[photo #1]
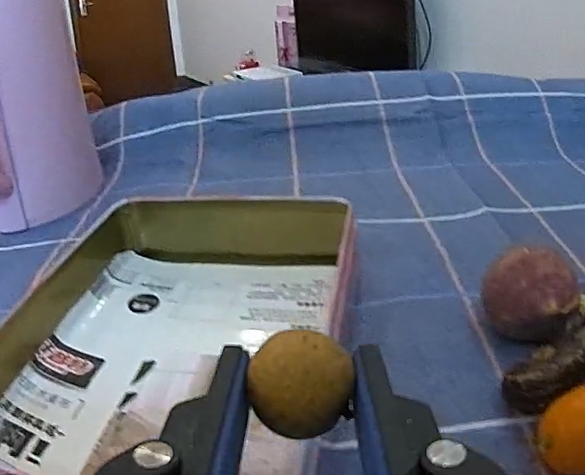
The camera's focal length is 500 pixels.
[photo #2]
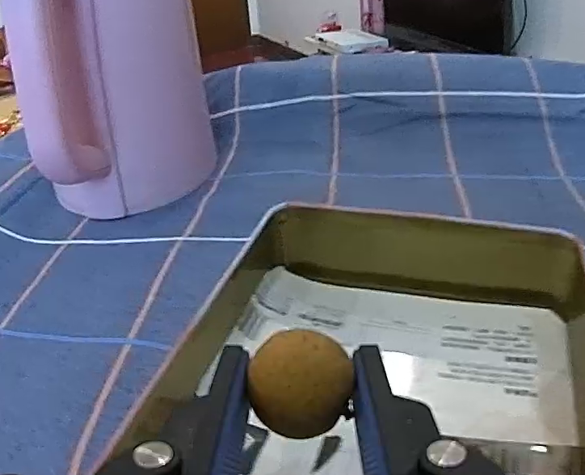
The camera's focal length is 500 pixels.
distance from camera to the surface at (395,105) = 39 cm
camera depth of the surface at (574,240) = 19 cm
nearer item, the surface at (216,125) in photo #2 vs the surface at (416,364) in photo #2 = the surface at (416,364) in photo #2
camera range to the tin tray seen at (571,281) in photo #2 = 20 cm
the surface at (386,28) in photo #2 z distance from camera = 206 cm
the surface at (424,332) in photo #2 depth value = 22 cm
